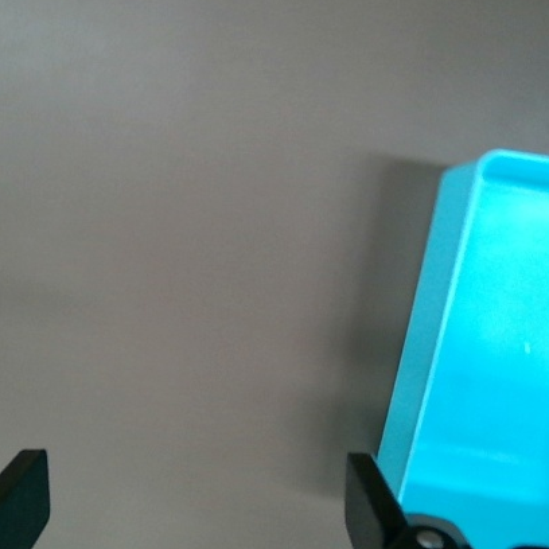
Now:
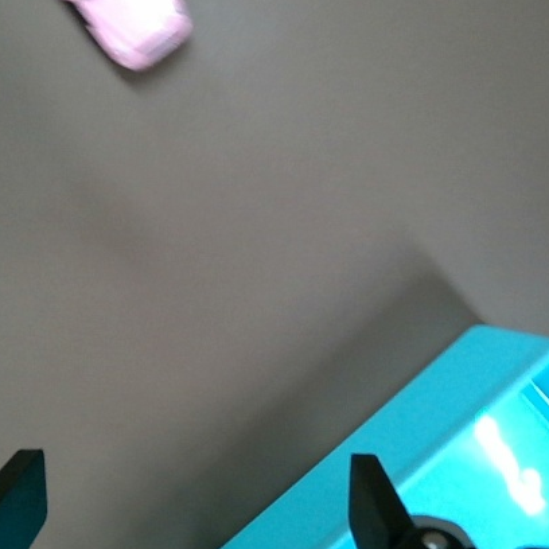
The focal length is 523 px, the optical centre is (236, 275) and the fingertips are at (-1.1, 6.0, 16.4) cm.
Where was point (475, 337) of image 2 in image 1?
[445, 182]
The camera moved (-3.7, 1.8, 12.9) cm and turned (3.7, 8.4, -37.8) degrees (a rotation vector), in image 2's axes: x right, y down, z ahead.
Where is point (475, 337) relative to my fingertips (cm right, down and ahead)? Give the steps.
Same point in image 1: (445, 182)
Lens distortion: small
Without the rotation = (445, 182) rotated by (-3.7, -8.4, 37.8) degrees = (367, 334)
Shift in x = 367 - 475 = -108 px
Pixels from centre = 367 - 236 = 131 px
Depth = (focal length · move right - pixels from centre · move ahead) / shift = (523 · (-3.7) - 131 · 12.9) / (-108) = (-1935.1 - 1689.9) / (-108) = -3625 / (-108) = 33.6 cm
Right of the camera = (x - centre x) · depth / focal length = (475 - 236) · 33.6 / 523 = 15.4 cm
Down from the camera = (y - centre y) · depth / focal length = (337 - 275) · 33.6 / 523 = 4.0 cm
Offset = (right, down, depth) - fingertips = (15.4, 4.0, 33.6) - (-1.1, 6.0, 16.4) = (16.5, -2.0, 17.2) cm
Between the fingers? no
